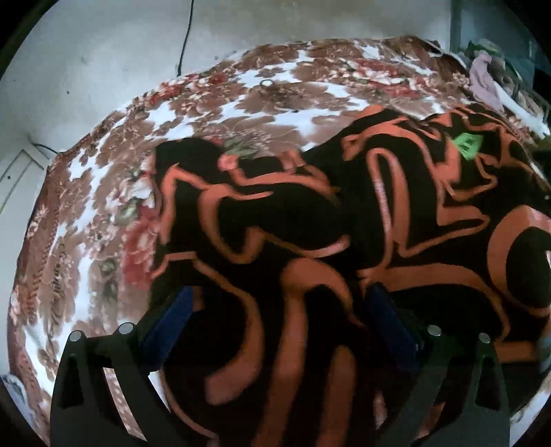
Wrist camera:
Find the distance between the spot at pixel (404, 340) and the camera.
6.3 centimetres.
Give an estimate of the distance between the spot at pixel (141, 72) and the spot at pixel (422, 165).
81.4 centimetres.
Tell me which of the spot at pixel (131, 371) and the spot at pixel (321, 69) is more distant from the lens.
The spot at pixel (321, 69).
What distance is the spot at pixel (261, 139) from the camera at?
30.4 centimetres.
